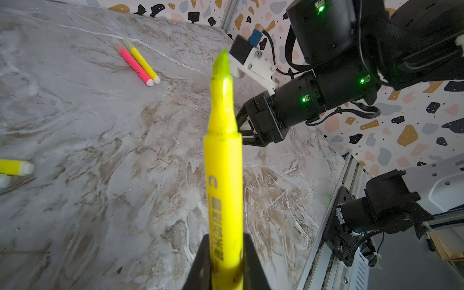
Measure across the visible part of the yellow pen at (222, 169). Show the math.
True span ≈ 1.3 cm
Endpoints: (205, 170), (242, 169)
Apparent span = √((242 − 205)² + (170 − 169)²) = 37 px
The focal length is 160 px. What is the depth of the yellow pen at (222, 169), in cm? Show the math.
Distance = focal length × true span ÷ apparent span = 160 × 1.3 ÷ 37 = 5.6 cm
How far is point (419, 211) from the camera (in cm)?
27.9
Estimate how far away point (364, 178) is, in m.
0.572
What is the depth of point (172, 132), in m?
0.312
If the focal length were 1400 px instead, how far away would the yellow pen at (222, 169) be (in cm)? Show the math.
Distance = focal length × true span ÷ apparent span = 1400 × 1.3 ÷ 37 = 49.2 cm
